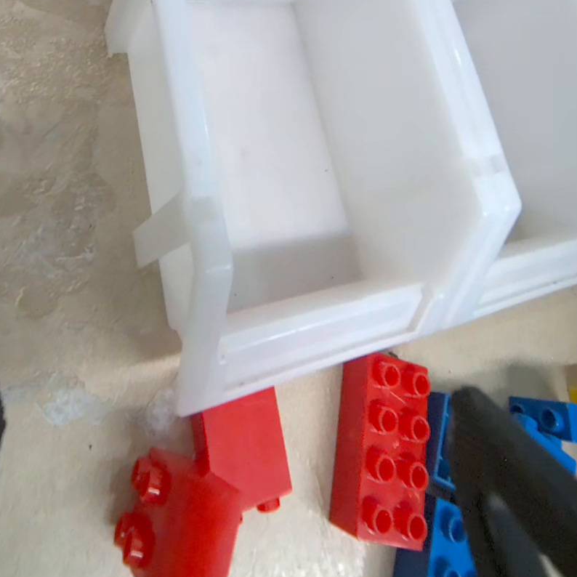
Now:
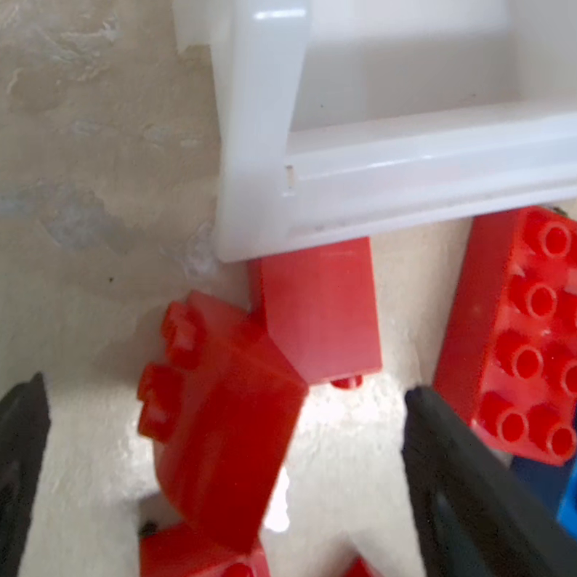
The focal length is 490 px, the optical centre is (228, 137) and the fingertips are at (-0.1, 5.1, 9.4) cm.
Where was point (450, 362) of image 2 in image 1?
[340, 479]
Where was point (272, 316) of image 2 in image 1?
[213, 456]
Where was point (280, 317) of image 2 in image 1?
[218, 456]
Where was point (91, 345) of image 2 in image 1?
[75, 505]
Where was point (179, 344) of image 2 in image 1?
[151, 485]
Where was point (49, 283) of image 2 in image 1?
[43, 455]
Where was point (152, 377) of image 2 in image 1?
[128, 520]
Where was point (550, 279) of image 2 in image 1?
[391, 404]
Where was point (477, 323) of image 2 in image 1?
[352, 445]
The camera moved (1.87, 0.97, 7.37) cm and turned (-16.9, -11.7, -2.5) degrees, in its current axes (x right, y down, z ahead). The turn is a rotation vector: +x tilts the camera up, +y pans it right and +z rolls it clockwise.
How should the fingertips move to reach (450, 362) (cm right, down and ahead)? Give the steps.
Same point in image 1: (340, 479)
Lens distortion: small, but non-square pixels can throw off triangulation
Estimated depth: about 14.8 cm
Right of the camera: about 6.8 cm
Down from the camera: about 6.4 cm
From the fingertips = (right, down, depth) - fingertips = (6.8, 6.4, 14.8) - (-0.1, 5.1, 9.4) = (6.9, 1.3, 5.4) cm
Between the fingers? no
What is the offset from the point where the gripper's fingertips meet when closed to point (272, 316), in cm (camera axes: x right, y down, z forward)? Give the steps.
Same point in image 1: (213, 456)
Lens distortion: small, but non-square pixels can throw off triangulation
Estimated depth: about 13.1 cm
Right of the camera: about 1.2 cm
Down from the camera: about 4.5 cm
From the fingertips = (right, down, depth) - fingertips = (1.2, 4.5, 13.1) - (-0.1, 5.1, 9.4) = (1.3, -0.6, 3.7) cm
Between the fingers? no
